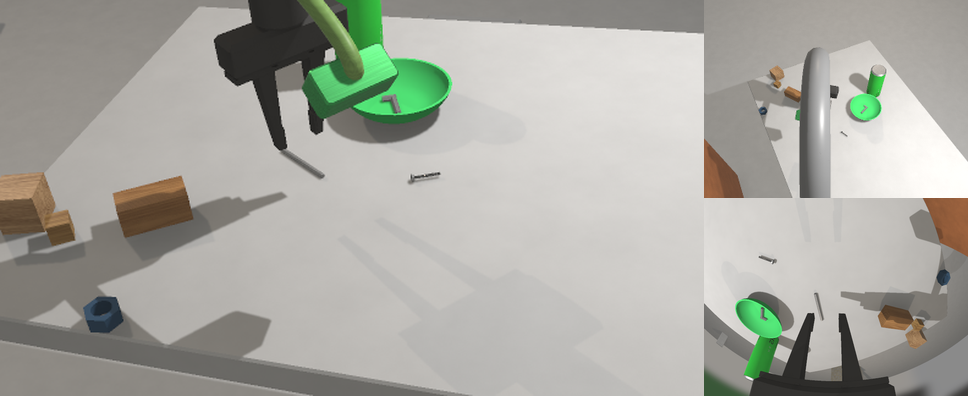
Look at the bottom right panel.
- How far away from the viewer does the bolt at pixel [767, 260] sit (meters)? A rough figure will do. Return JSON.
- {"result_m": 0.15}
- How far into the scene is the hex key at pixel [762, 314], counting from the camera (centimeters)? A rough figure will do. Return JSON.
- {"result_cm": 21}
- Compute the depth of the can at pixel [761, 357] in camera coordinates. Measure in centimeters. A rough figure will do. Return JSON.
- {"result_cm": 20}
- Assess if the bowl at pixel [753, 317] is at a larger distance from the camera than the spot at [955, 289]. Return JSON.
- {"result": false}
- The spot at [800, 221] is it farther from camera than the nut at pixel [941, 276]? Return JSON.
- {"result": false}
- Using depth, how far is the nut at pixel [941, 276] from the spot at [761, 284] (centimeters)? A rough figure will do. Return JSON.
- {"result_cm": 32}
